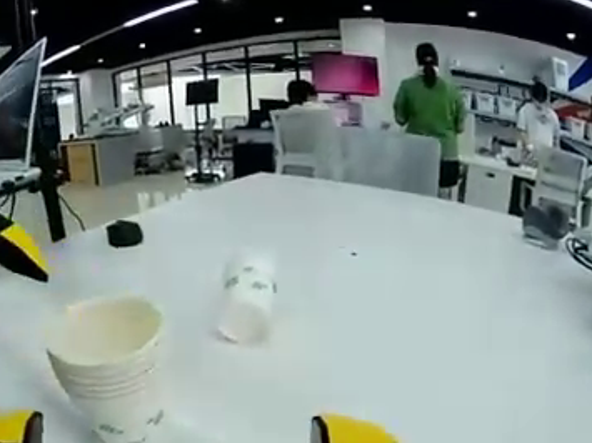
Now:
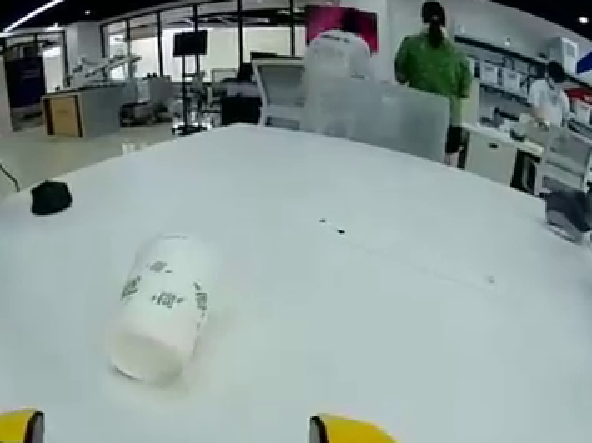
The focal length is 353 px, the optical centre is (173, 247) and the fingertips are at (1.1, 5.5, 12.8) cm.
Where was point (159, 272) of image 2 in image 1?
[250, 271]
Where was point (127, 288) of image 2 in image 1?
[229, 282]
